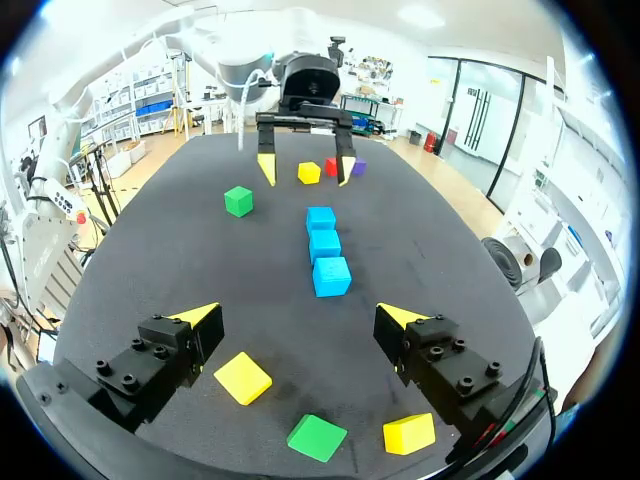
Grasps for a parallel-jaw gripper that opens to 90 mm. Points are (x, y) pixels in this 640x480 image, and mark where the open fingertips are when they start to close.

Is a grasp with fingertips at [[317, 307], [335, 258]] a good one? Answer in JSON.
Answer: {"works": false, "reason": "blocked"}

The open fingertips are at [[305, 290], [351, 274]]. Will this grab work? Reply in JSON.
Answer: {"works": true}

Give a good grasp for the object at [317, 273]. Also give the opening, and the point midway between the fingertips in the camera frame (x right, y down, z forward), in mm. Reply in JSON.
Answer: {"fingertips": [[304, 283], [352, 280]], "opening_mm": 53, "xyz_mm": [24, 52, 216]}

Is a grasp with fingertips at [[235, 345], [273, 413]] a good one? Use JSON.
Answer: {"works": true}

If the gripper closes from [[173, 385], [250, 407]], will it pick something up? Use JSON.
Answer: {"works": false, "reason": "finger_hits_object"}

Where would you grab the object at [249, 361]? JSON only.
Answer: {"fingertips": [[225, 359], [271, 404]]}

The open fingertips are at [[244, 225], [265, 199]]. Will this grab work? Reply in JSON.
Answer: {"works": false, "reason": "slips"}

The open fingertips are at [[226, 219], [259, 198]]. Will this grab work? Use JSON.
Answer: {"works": true}

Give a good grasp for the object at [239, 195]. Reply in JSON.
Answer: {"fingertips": [[221, 218], [256, 196]]}

